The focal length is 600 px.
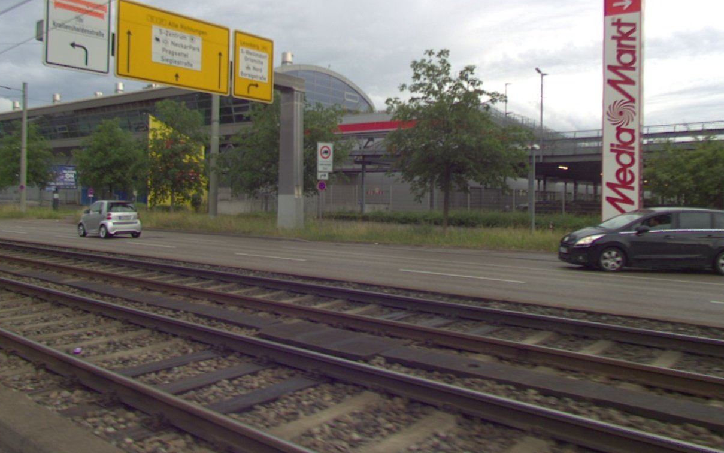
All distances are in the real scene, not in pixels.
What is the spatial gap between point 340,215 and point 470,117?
18.5 metres

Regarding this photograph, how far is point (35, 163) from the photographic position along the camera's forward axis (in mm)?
53635

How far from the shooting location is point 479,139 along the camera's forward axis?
82.4 feet

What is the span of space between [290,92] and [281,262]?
14042 millimetres

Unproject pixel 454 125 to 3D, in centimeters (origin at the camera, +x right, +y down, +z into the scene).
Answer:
(367, -392, 2374)

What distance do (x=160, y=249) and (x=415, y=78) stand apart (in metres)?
12.5

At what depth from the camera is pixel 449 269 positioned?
1481 cm

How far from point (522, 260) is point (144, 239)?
1480 cm

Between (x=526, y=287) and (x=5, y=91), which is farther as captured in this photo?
(x=5, y=91)

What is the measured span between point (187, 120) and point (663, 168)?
92.4 feet

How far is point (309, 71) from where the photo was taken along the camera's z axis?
68.9 metres

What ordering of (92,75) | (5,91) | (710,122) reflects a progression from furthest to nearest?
(5,91)
(710,122)
(92,75)

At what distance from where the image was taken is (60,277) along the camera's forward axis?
11.5 meters

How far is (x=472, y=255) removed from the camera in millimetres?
19841

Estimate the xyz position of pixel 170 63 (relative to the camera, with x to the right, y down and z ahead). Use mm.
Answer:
(-7208, -5984, 21913)

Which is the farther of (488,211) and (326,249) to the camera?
(488,211)

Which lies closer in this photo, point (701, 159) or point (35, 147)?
point (701, 159)

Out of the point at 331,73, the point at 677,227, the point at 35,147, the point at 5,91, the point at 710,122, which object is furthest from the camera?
the point at 331,73

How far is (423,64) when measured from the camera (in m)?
25.2

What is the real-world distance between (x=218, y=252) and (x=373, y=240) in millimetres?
7318

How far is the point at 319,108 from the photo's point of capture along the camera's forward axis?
3239cm

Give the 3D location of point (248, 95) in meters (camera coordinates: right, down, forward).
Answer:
(-4.85, -5.40, 24.88)

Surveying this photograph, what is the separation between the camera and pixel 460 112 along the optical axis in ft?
83.8
